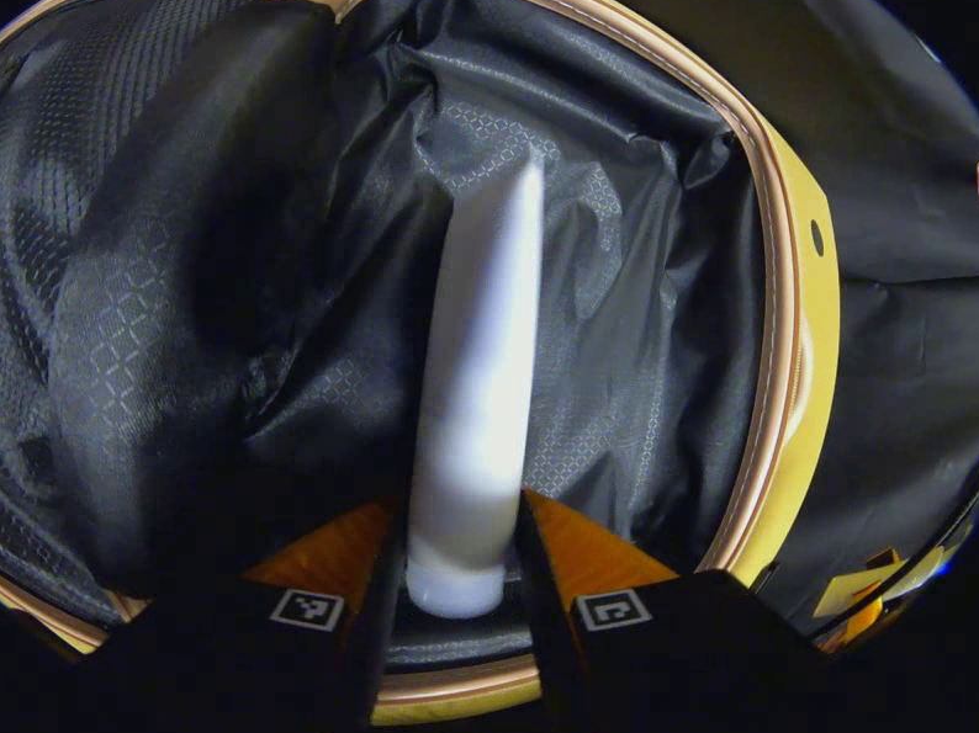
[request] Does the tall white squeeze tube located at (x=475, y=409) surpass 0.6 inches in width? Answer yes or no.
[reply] yes
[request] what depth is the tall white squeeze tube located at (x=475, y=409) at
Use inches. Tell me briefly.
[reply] Close to 4.4 inches.
